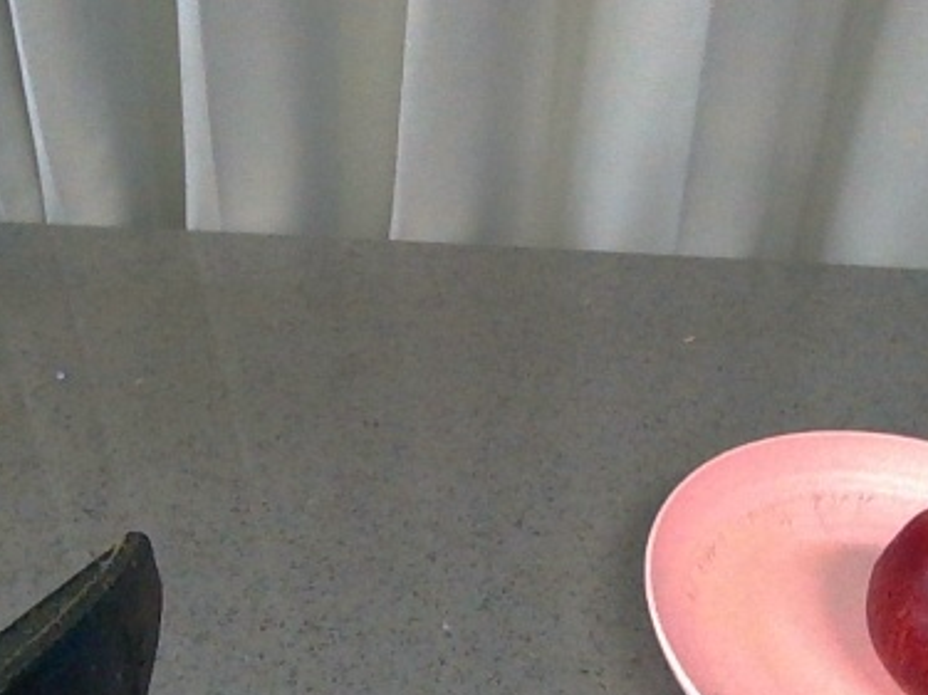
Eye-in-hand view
### Right or left: which way to slide the gripper toward the pink plate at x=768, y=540?
Right

### Tell me the sideways distance I'd have to cover to line up with the apple. Give it in centimetres.
Right: 15.6 cm

### How much more forward travel do the fingers need to be level with the apple? Give it in centimetres.
19.1 cm

### How much approach distance remains between the fingertips and the pink plate? Give it in centimetres.
27.6 cm

